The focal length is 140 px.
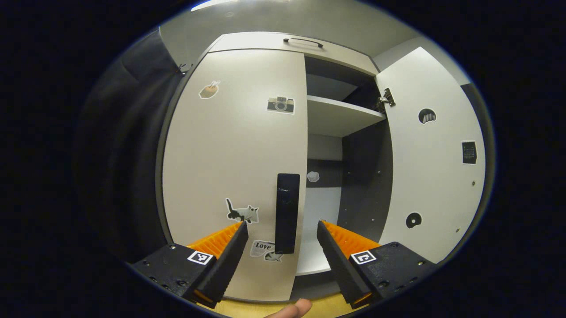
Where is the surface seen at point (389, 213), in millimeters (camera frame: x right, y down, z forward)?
(258, 142, 247)

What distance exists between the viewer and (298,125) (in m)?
0.22

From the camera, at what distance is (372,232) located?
29.7cm

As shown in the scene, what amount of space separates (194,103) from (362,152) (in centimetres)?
46.7

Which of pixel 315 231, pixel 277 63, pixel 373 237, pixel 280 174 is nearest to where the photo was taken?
pixel 280 174

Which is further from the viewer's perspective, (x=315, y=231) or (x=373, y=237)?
(x=315, y=231)

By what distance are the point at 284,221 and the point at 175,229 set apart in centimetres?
20.3

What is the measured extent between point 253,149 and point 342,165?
0.43 m

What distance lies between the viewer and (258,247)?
0.20 m

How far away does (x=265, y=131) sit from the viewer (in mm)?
212

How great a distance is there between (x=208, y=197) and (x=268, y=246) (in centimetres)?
13.4

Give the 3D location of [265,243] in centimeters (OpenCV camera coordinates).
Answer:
(-3.0, 15.5, 19.8)

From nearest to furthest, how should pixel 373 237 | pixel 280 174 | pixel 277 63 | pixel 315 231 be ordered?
1. pixel 280 174
2. pixel 277 63
3. pixel 373 237
4. pixel 315 231

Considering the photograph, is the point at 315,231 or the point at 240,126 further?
the point at 315,231

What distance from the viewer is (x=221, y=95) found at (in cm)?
20.5

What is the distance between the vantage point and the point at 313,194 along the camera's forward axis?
0.52 m

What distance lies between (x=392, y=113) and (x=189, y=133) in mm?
427

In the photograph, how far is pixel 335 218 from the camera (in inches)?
20.90

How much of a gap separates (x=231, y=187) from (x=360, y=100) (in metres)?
0.47

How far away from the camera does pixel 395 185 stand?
0.813 feet

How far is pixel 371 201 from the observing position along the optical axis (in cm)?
33.9

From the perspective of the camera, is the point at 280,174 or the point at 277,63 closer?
the point at 280,174

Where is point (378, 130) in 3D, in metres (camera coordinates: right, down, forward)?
(0.263, -0.094, 0.316)
